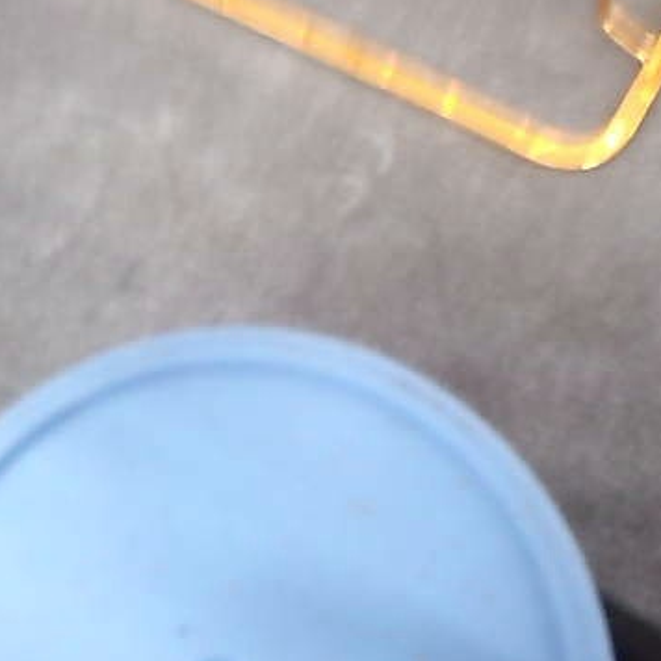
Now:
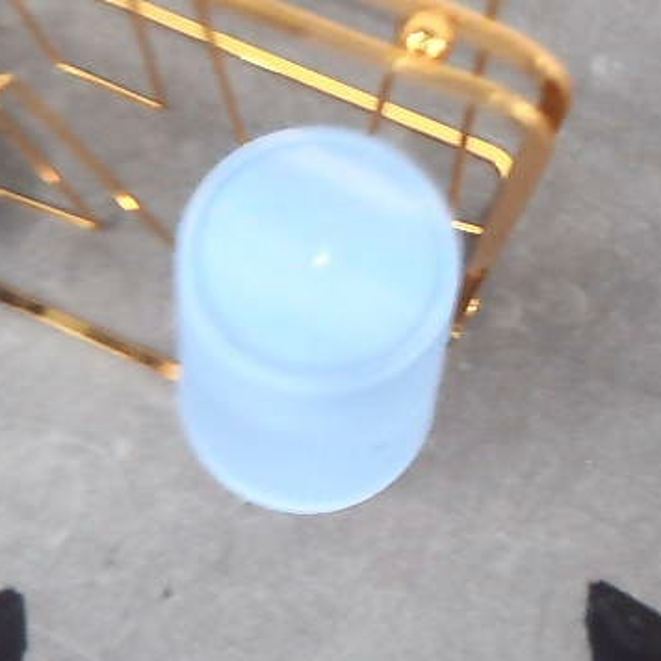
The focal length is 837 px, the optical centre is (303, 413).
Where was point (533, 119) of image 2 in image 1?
moved
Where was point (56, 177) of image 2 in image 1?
out of view
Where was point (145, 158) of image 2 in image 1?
out of view
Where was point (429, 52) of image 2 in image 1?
moved
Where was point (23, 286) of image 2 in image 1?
out of view
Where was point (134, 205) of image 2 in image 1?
out of view
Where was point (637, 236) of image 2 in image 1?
out of view
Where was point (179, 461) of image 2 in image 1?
[249, 148]
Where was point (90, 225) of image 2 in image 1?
out of view
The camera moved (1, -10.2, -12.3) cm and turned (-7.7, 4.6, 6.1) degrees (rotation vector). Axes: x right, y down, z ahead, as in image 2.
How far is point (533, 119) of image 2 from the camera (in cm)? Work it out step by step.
In image 1: it moved, so can't triangulate
Depth by eye ≈ 14.5 cm
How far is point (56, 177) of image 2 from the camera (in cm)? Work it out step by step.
In image 1: out of view, so can't triangulate
Depth by eye ≈ 32.1 cm
